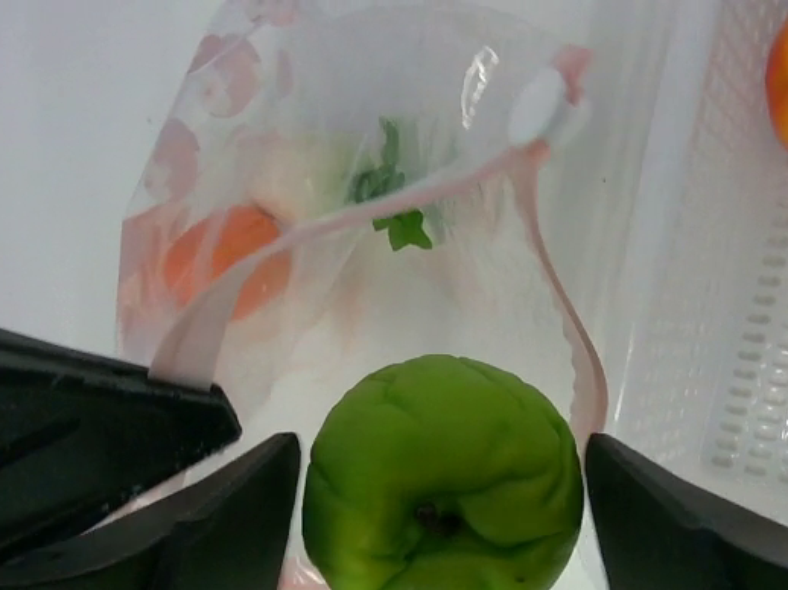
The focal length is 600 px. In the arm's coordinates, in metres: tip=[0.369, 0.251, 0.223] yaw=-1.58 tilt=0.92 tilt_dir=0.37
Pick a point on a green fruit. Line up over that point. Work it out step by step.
Green fruit: pixel (443, 501)
Spot straight below the gripper: (440, 448)
Offset right in the image ≈ 0.013 m
Offset up in the image ≈ -0.006 m
Image right, in the arm's axes = (cos(yaw), sin(yaw)) = (cos(-1.58), sin(-1.58)) = (-0.009, -1.000)
Image up, in the arm's axes = (-sin(yaw), cos(yaw)) = (1.000, -0.009)
Move = offset right * image right + offset up * image up = 0.013 * (-0.009, -1.000) + (-0.006) * (1.000, -0.009) = (-0.006, -0.013) m
Target = tip + move = (0.369, 0.251) + (-0.006, -0.013) = (0.363, 0.238) m
Length of the move = sqrt((-0.006)^2 + (-0.013)^2) = 0.014 m
Lined up to begin with (within 0.02 m)? 0.014 < 0.02, so yes
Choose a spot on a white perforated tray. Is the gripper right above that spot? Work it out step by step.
White perforated tray: pixel (767, 315)
Spot straight below the gripper: (440, 448)
Offset right in the image ≈ 0.081 m
Offset up in the image ≈ 0.041 m
Image right, in the arm's axes = (cos(yaw), sin(yaw)) = (cos(-1.58), sin(-1.58)) = (-0.009, -1.000)
Image up, in the arm's axes = (-sin(yaw), cos(yaw)) = (1.000, -0.009)
Move = offset right * image right + offset up * image up = 0.081 * (-0.009, -1.000) + 0.041 * (1.000, -0.009) = (0.040, -0.081) m
Target = tip + move = (0.369, 0.251) + (0.040, -0.081) = (0.409, 0.170) m
Length of the move = sqrt(0.040^2 + (-0.081)^2) = 0.090 m
Lined up (within 0.02 m)? 0.090 >= 0.02, so no
